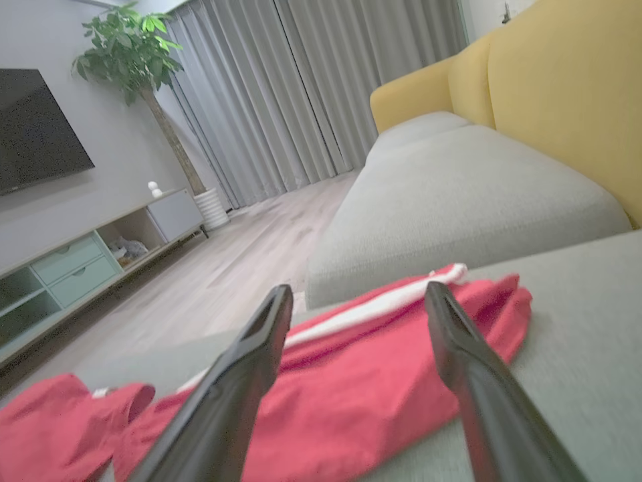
What is the distance between the shorts at (361, 375) and the spot at (455, 104), measured point to point? Give it in m.
approximately 2.33 m
Give me the depth of the low cabinet at (60, 282). Give it in m.
approximately 1.93 m
Tell me how far into the scene the spot at (523, 166) sits, measured from the camera. Give it in m.
approximately 0.65 m
How far away does the shorts at (361, 375) sit from the point where this was shot? Give it in m.
approximately 0.21 m
How far off is the spot at (53, 192) from whoever took this picture? Give it in m.
approximately 2.36 m
How far away does the spot at (455, 104) sit from the point where this was shot? Give it in m.
approximately 2.15 m
What's the spatial distance between the low cabinet at (60, 282) and the spot at (221, 150)? Give it in m.
approximately 2.35 m
